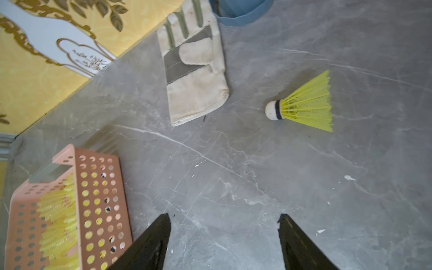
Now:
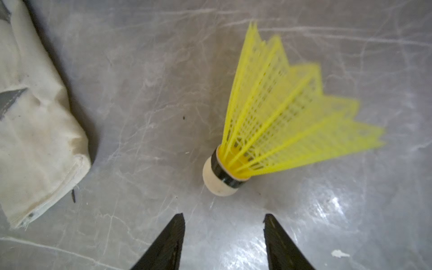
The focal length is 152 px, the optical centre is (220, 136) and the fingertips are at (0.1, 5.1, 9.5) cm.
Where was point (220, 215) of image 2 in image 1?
[284, 143]
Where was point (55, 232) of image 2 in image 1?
[185, 135]
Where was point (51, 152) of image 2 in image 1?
[208, 93]
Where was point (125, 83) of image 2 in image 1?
[254, 73]
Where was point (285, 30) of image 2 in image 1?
[342, 66]
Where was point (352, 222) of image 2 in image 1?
[360, 161]
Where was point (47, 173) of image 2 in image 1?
[200, 103]
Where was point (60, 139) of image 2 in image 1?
[216, 88]
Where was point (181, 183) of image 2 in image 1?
[267, 123]
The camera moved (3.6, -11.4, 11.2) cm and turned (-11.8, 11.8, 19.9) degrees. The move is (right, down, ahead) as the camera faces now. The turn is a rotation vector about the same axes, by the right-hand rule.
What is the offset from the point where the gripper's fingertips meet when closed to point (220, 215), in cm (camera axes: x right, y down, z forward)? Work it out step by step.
Same point in image 1: (284, 143)
Lens distortion: small
Corrected for the turn = (284, 143) rotated by (11.8, -11.8, -19.9) degrees = (245, 96)
Parallax in y = 96 − 215 = -119 px
Pixels from centre = 96 − 136 = -40 px
Depth = (focal length × move down − pixels from centre × move ahead) ÷ parallax = (152 × (-11.4) − (-40) × 11.2) ÷ (-119) = (-1732.8 − (-448)) ÷ (-119) = -1284.8 ÷ (-119) = 10.8 cm
Right of the camera ≈ 0.0 cm
Down from the camera ≈ 5.2 cm
Offset = (right, down, depth) − fingertips = (0.0, 5.2, 10.8) − (0.1, 5.1, 9.5) = (-0.1, 0.1, 1.3) cm
Between the fingers? maybe
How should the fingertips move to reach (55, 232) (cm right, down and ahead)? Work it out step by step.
Same point in image 1: (185, 135)
Lens distortion: small
Corrected for the turn = (185, 135) rotated by (11.8, -11.8, -19.9) degrees = (146, 121)
Parallax in y = 121 − 232 = -111 px
Pixels from centre = 121 − 136 = -15 px
Depth = (focal length × move down − pixels from centre × move ahead) ÷ parallax = (152 × (-11.4) − (-15) × 11.2) ÷ (-111) = (-1732.8 − (-168)) ÷ (-111) = -1564.8 ÷ (-111) = 14.1 cm
Right of the camera ≈ -15.4 cm
Down from the camera ≈ 8.4 cm
Offset = (right, down, depth) − fingertips = (-15.4, 8.4, 14.1) − (0.1, 5.1, 9.5) = (-15.5, 3.3, 4.6) cm
Between the fingers? no
